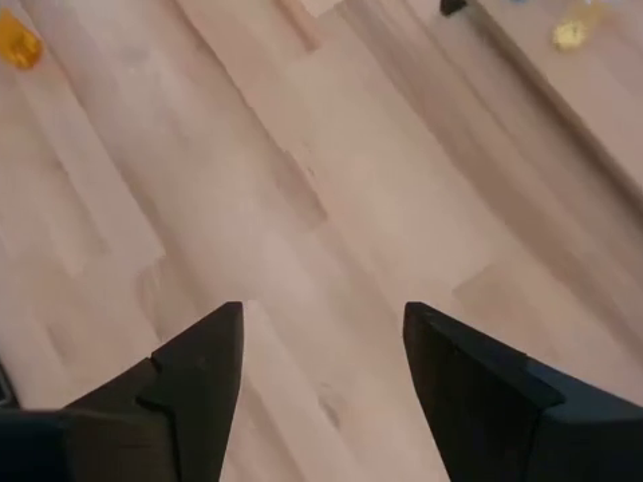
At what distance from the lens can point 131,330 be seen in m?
0.379

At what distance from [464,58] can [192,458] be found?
39.7 centimetres

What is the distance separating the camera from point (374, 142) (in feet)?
1.251

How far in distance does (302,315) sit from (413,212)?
5.00 inches

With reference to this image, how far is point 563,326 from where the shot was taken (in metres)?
0.347

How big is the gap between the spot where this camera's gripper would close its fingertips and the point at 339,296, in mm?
258

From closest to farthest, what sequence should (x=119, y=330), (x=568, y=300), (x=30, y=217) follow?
(x=568, y=300)
(x=119, y=330)
(x=30, y=217)

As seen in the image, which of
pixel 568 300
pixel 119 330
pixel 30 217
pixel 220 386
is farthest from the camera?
pixel 30 217

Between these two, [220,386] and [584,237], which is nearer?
[220,386]

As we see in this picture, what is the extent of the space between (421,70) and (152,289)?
12.13 inches

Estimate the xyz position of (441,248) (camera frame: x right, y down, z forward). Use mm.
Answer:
(97, 6, 364)

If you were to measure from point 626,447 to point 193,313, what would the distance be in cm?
36.1

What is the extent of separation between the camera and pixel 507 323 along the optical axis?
1.153ft

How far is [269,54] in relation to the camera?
40.3 cm

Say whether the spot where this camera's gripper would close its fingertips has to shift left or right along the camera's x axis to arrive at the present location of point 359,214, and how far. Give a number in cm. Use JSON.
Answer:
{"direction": "right", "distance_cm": 3.0}

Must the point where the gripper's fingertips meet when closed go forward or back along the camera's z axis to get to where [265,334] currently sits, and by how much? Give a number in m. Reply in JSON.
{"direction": "forward", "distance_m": 0.258}

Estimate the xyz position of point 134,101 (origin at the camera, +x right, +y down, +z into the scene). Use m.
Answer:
(-0.183, -0.137, 0.410)

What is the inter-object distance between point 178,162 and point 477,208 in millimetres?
266

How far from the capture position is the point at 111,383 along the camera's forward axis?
0.205 feet

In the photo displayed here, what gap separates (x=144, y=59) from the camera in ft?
1.363

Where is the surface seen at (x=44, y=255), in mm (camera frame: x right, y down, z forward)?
(-268, 14, 397)

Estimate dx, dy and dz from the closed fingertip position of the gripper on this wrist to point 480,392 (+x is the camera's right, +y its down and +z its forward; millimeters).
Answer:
(25, 6, -35)

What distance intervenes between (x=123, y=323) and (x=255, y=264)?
133 millimetres

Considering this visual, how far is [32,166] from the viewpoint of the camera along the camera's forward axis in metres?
0.411

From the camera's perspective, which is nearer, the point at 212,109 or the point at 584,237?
the point at 584,237

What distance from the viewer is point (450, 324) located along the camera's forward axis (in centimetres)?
9.3

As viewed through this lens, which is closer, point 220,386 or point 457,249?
point 220,386
